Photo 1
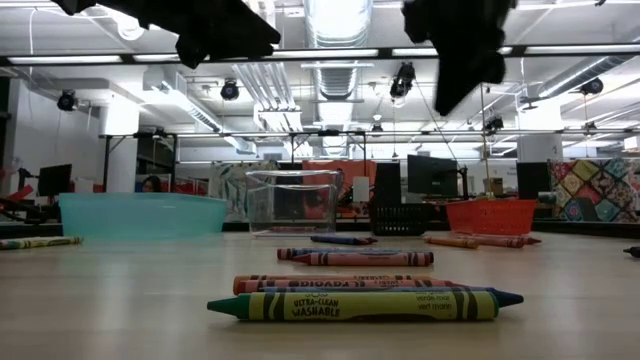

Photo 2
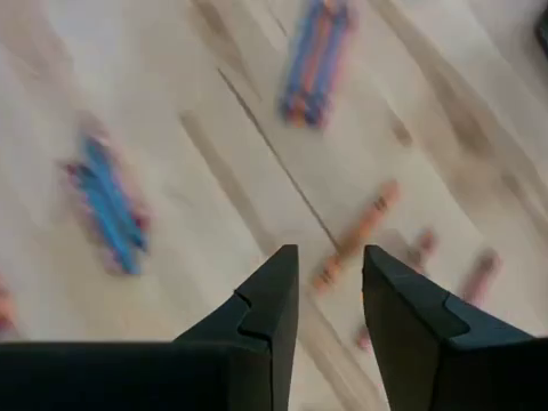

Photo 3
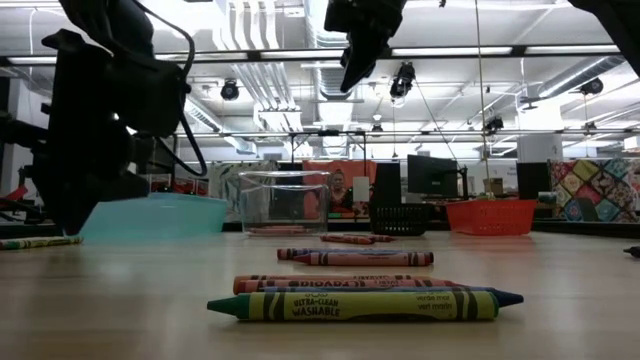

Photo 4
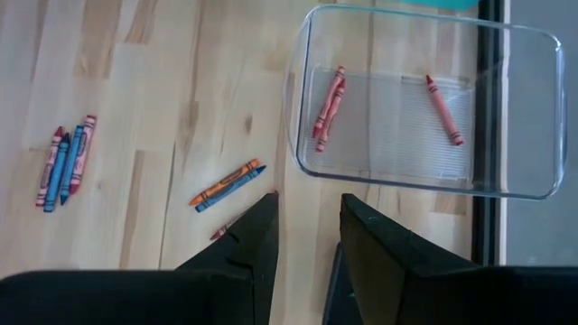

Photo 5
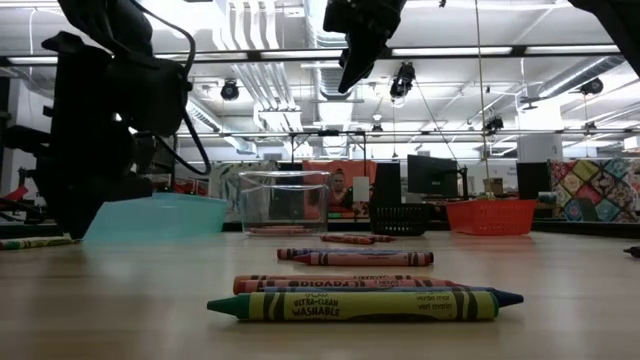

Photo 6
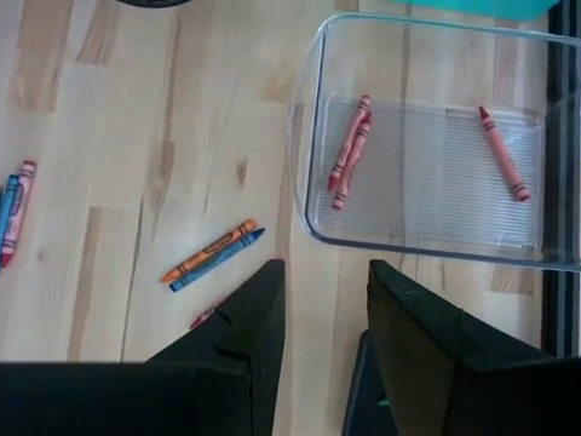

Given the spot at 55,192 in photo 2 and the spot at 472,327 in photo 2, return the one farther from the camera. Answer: Between the spot at 472,327 in photo 2 and the spot at 55,192 in photo 2, the one that lies farther from the camera is the spot at 55,192 in photo 2.
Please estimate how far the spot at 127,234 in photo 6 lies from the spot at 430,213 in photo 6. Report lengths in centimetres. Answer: The real-world distance between the spot at 127,234 in photo 6 and the spot at 430,213 in photo 6 is approximately 26.6 cm.
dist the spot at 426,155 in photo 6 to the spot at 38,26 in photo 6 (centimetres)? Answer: Measured in 3D, the distance from the spot at 426,155 in photo 6 to the spot at 38,26 in photo 6 is 37.2 cm.
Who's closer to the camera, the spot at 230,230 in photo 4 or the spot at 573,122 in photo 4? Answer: The spot at 230,230 in photo 4 and the spot at 573,122 in photo 4 differ in depth, and the closer of them is the spot at 230,230 in photo 4.
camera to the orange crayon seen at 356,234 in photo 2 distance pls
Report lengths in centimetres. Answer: The orange crayon seen at 356,234 in photo 2 sits 25.6 cm from the camera.
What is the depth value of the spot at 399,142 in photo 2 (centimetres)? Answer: In camera coordinates, the spot at 399,142 in photo 2 has a depth of 25.6 cm.
